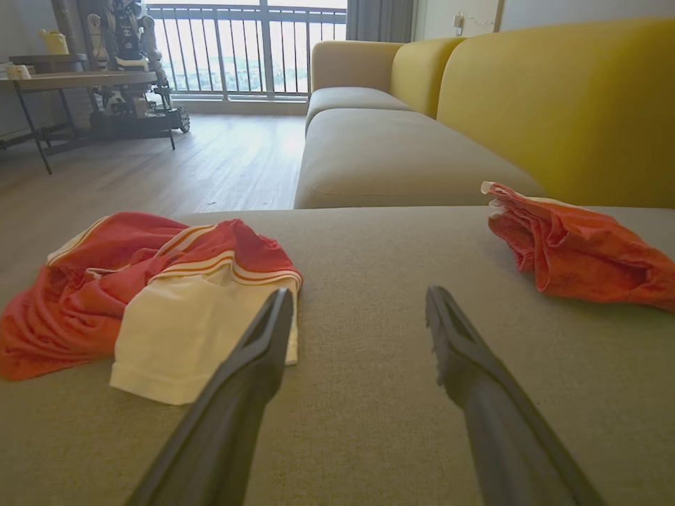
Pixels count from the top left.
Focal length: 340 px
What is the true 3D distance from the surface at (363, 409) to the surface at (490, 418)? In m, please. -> 0.178m
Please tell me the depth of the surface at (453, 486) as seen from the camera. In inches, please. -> 7.4in
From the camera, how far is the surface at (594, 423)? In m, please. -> 0.212m
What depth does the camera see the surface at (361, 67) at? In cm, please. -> 273.8cm
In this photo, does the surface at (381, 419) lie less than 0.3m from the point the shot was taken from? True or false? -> True
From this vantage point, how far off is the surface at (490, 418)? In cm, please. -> 6.3cm
